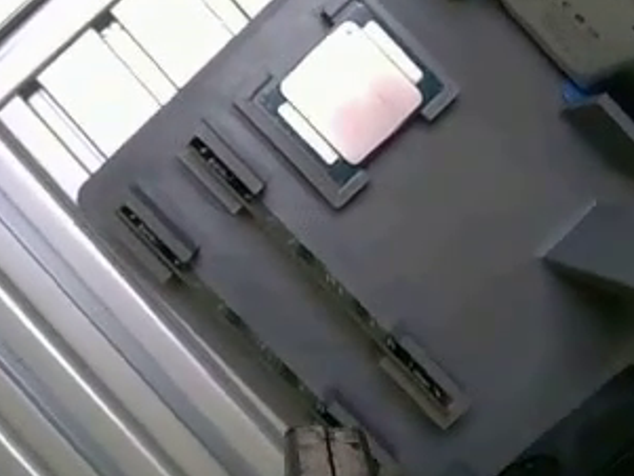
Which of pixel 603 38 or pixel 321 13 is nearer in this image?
pixel 603 38

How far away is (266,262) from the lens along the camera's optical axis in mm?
322

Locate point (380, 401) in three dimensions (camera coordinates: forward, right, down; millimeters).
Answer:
(327, 24, 63)

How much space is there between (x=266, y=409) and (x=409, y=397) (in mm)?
57

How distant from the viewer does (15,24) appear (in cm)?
32.2

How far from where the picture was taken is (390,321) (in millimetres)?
326

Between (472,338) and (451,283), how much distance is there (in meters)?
0.02

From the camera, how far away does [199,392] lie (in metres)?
0.33

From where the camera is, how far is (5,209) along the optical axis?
32.5cm

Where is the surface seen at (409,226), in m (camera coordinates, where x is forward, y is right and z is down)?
(0.324, 0.035, -0.005)

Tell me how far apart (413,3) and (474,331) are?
12.9cm

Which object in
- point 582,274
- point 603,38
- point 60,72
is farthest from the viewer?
point 60,72

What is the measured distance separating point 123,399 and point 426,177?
0.489 ft

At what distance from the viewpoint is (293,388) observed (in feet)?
1.07

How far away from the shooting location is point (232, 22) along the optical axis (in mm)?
325

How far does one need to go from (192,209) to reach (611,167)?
0.534 ft

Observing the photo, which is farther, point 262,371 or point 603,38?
point 262,371

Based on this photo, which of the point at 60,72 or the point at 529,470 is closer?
the point at 529,470

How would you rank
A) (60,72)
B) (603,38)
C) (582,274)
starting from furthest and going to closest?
1. (60,72)
2. (582,274)
3. (603,38)

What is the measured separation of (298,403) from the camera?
329mm

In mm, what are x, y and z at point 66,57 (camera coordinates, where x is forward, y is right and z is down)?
(320, -99, -71)

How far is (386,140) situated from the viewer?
0.31 m

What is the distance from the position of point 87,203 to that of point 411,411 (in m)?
0.15
